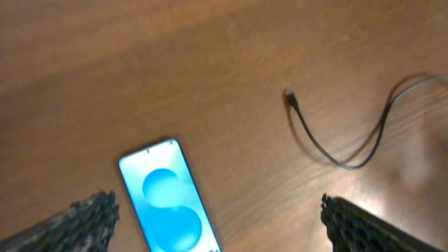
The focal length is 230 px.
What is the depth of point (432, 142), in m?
0.358
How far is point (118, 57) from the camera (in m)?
0.288
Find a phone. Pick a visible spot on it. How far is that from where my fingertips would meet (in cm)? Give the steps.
Where the fingertips would meet: pixel (222, 206), depth ≈ 9.5 cm
Phone: pixel (155, 169), depth ≈ 27.1 cm
Forward = object depth − fingertip depth = 27.1 − 9.5 = 17.6 cm
Right of the fingertips ≈ -8.2 cm
Down from the fingertips ≈ 1.7 cm
Distance = √(forward² + right² + down²) = √(17.6² + (-8.2)² + 1.7²) = 19.5 cm
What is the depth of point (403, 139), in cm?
34.9
